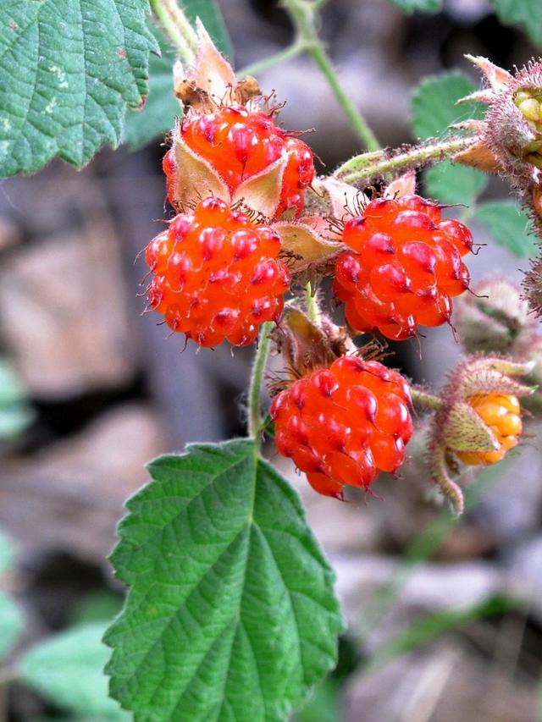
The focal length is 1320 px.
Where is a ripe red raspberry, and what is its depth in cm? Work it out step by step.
Location: (216, 274)
Edges: (174, 218), (257, 333)
Apparent size = √((257 - 174)² + (333 - 218)²) = 142 px
True size ≈ 1.4 cm
Depth = focal length · true size / apparent size = 1320 · 1.4 / 142 = 13.0 cm
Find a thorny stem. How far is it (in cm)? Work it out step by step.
Location: (400, 161)
Edges: (334, 174), (477, 140)
Apparent size = √((477 - 334)² + (174 - 140)²) = 147 px
True size ≈ 1.5 cm
Depth = focal length · true size / apparent size = 1320 · 1.5 / 147 = 13.5 cm
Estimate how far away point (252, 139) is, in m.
0.13
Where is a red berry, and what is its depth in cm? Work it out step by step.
Location: (246, 151)
Edges: (181, 130), (313, 173)
Apparent size = √((313 - 181)² + (173 - 130)²) = 139 px
True size ≈ 1.4 cm
Depth = focal length · true size / apparent size = 1320 · 1.4 / 139 = 13.3 cm
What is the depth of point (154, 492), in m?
0.16
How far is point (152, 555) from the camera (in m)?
0.16
